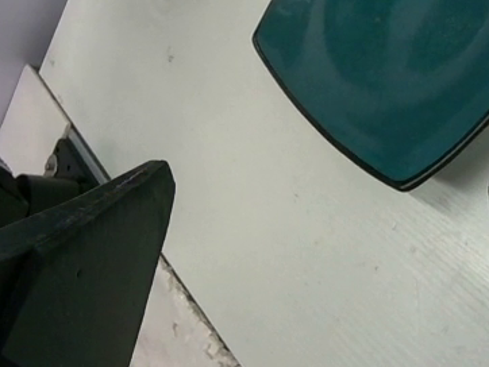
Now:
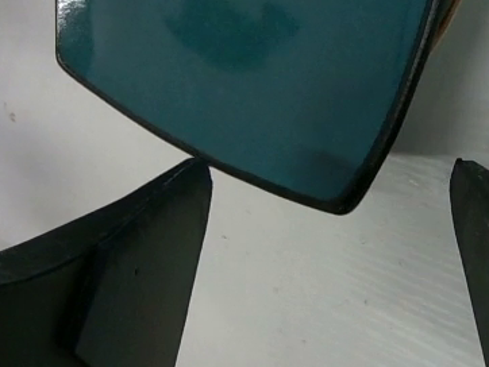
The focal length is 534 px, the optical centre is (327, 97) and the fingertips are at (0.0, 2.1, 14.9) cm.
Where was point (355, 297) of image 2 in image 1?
[371, 263]
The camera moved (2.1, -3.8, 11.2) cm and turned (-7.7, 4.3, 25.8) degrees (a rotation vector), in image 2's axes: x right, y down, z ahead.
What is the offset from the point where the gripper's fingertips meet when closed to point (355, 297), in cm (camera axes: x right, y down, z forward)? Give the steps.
Same point in image 1: (371, 263)
Lens distortion: small
With the camera's turn undone = (371, 263) rotated by (7.7, -4.3, -25.8) degrees = (381, 163)
Disparity in y = 163 - 297 = -134 px
Pixels from centre = 163 - 97 = 66 px
Depth = (focal length · move down - pixels from centre · move ahead) / disparity = (534 · (-3.8) - 66 · 11.2) / (-134) = (-2029.2 - 739.2) / (-134) = -2768.4 / (-134) = 20.7 cm
Right of the camera = (x - centre x) · depth / focal length = (355 - 327) · 20.7 / 534 = 1.1 cm
Down from the camera = (y - centre y) · depth / focal length = (297 - 97) · 20.7 / 534 = 7.8 cm
Offset = (right, down, depth) - fingertips = (1.1, 7.8, 20.7) - (0.0, 2.1, 14.9) = (1.1, 5.7, 5.8) cm
Would closing now pinch that exact spot? no
